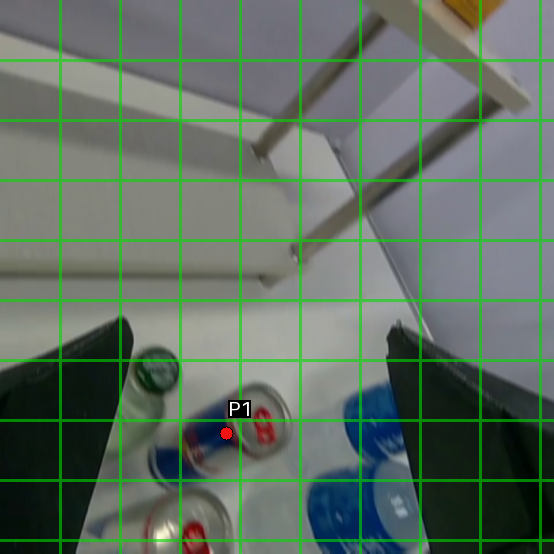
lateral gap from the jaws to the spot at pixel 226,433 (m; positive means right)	-0.03
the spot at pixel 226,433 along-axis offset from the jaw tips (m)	0.03
